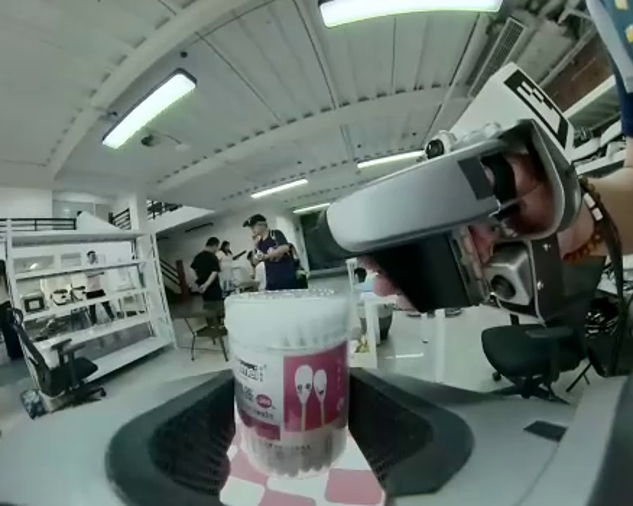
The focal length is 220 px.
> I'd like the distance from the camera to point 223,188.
Measured from the camera, point 223,188 is 14.7 feet away.
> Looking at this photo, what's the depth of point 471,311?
In this image, the depth of point 471,311 is roughly 8.9 feet.
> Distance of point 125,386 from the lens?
The z-distance from the camera to point 125,386 is 5.4 feet.
